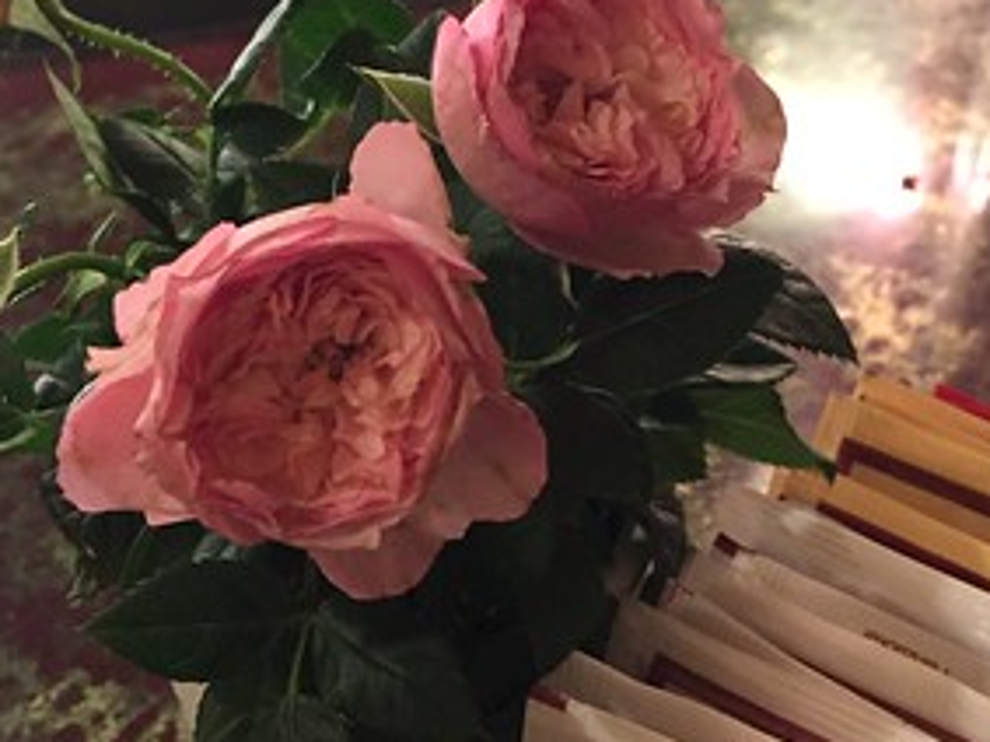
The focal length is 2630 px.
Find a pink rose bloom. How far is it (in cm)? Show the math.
Position in the image: (313, 386)
Edges: (61, 442), (495, 344)
Size in the image = √((495 − 61)² + (442 − 344)²) = 445 px
Actual size ≈ 5.7 cm
Distance = focal length × actual size / size in the image = 2630 × 5.7 / 445 = 33.7 cm
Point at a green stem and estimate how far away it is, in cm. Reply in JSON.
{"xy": [124, 43], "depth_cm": 42.2}
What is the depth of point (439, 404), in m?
0.34
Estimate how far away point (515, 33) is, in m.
0.35
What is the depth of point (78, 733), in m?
0.51
